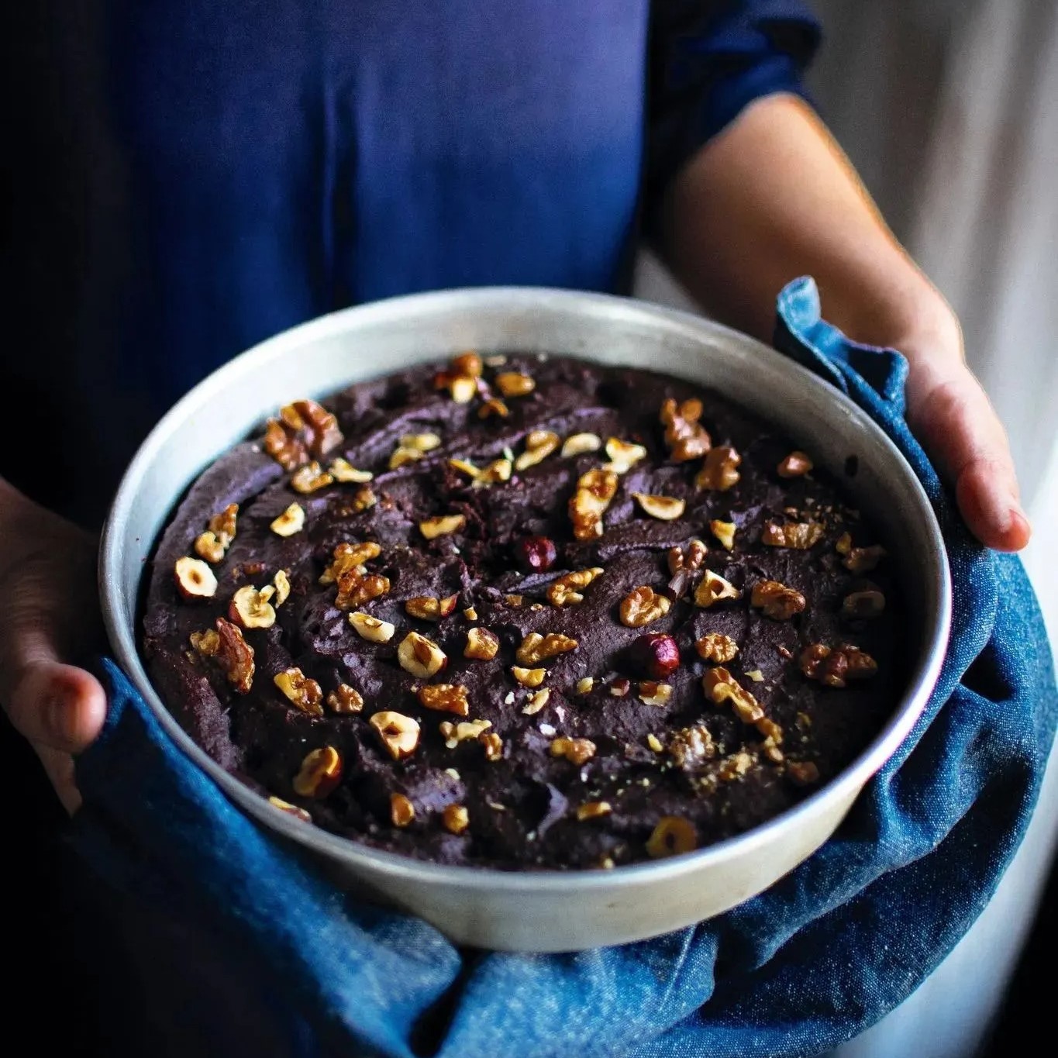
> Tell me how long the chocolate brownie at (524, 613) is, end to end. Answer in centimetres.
Approximately 22.2 centimetres
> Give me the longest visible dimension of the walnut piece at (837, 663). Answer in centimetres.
Approximately 2.2 centimetres
